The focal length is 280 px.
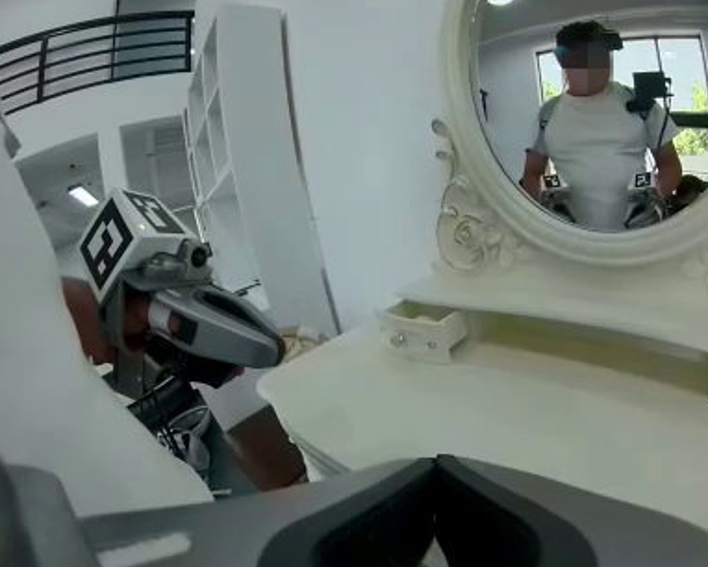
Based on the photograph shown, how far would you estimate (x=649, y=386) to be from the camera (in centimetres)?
22.1

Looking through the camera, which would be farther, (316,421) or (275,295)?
(275,295)

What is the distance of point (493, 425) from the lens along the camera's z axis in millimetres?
282

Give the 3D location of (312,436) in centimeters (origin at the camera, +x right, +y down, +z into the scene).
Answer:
(-6.9, 21.6, 37.7)

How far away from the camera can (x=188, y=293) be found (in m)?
0.235

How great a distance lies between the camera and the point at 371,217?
2.882 ft

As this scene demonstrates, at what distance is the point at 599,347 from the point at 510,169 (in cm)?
35.6

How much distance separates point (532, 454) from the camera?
0.221 m

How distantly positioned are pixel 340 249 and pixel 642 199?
94.6 cm

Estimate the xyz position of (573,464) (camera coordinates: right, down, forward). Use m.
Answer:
(0.216, 0.184, 0.188)

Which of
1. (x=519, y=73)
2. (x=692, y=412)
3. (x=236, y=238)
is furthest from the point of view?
(x=236, y=238)

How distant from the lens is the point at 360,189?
88.8 centimetres

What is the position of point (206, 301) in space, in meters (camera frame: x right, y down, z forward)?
(-0.134, 0.013, 0.256)

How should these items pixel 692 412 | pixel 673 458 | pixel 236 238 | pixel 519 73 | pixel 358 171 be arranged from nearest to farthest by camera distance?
1. pixel 673 458
2. pixel 692 412
3. pixel 519 73
4. pixel 358 171
5. pixel 236 238

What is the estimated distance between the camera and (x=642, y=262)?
10.67 inches

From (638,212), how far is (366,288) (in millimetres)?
836

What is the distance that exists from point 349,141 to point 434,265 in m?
0.514

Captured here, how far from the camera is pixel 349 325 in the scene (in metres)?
1.223

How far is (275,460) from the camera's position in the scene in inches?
32.00

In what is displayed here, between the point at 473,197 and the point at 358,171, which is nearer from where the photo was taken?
the point at 473,197

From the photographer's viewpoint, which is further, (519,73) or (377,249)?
(377,249)

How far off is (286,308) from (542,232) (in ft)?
3.393

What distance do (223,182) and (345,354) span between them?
3.591 feet
